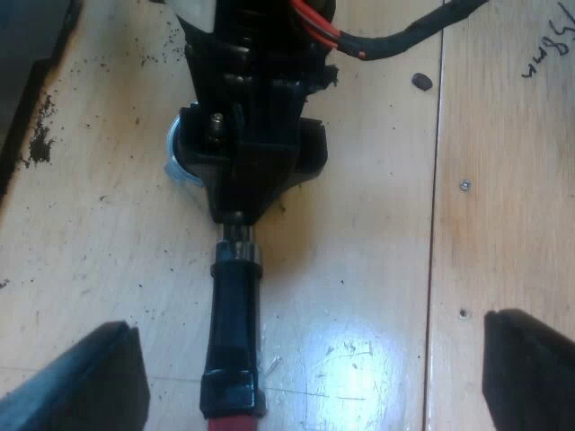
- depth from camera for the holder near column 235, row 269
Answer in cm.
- 26.2 cm
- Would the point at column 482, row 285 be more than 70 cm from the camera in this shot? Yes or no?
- No
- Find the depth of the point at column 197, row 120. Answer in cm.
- 20.3 cm
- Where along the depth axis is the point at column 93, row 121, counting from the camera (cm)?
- 32.6 cm
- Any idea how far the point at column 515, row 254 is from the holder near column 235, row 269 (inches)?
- 5.6 in
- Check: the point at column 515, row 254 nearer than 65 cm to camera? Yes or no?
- Yes
